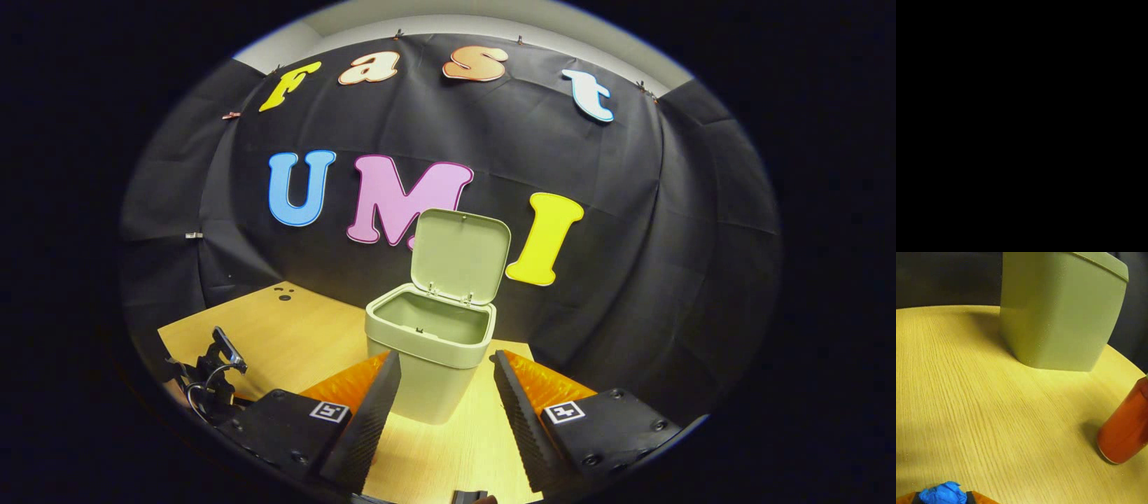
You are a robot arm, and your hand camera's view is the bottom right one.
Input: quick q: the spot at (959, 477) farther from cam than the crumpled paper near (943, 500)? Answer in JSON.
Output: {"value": true}
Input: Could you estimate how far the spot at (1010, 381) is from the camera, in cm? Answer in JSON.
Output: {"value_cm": 28.2}
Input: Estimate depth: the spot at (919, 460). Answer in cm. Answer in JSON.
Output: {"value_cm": 13.6}
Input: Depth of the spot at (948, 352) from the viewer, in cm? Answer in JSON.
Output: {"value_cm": 31.1}
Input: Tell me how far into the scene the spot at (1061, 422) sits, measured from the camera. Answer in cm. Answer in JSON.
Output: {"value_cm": 24.0}
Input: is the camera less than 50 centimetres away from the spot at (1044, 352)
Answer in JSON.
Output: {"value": true}
